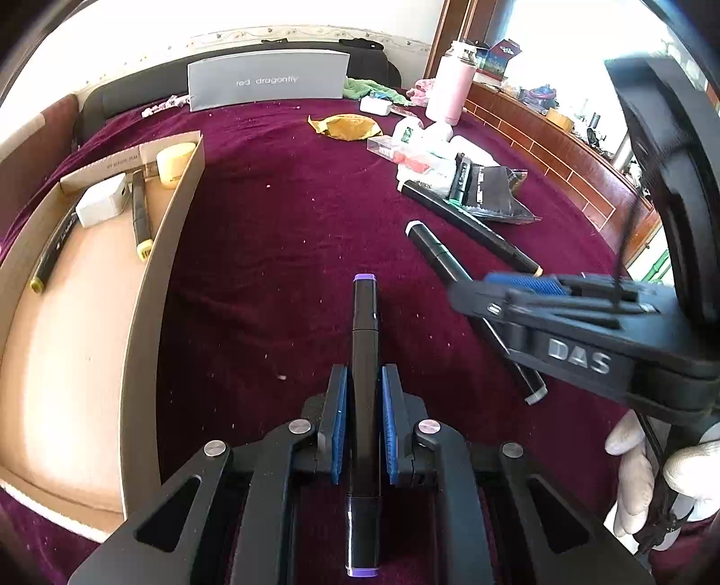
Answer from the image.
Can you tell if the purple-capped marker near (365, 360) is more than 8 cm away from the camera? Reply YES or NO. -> YES
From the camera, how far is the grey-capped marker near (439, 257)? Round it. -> Roughly 17 cm
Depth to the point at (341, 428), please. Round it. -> Roughly 8 cm
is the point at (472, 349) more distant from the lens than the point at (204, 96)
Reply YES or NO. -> NO
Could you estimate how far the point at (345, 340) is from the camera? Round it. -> Roughly 14 cm
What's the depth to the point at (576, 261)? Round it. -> Roughly 23 cm
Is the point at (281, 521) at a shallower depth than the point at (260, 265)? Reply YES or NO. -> YES
